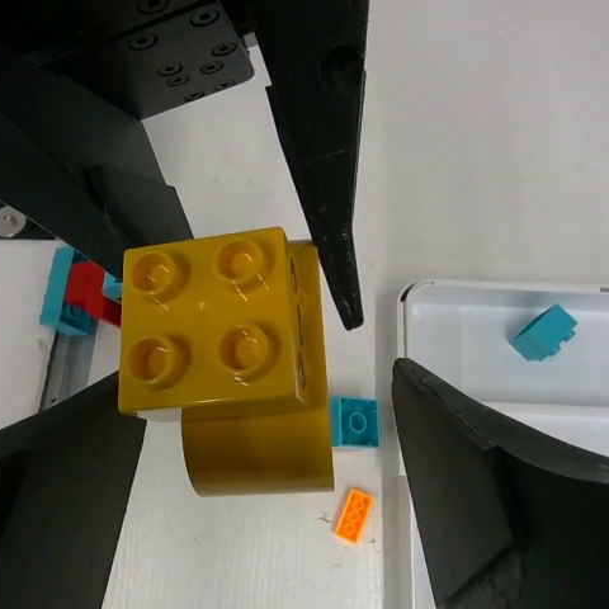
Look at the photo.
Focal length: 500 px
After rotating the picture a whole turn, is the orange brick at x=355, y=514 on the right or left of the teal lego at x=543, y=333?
Left
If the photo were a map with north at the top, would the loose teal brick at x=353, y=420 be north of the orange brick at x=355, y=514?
Yes
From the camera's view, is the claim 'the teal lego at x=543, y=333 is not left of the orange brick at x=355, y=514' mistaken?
No
